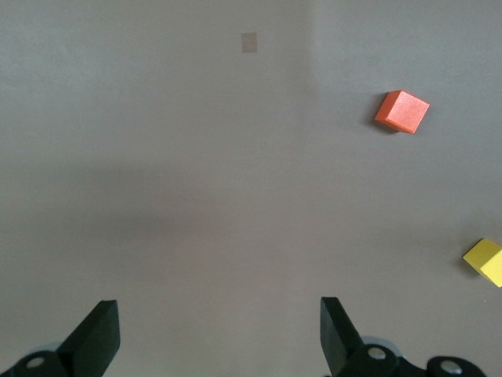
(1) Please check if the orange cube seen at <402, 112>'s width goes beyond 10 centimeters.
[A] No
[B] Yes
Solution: A
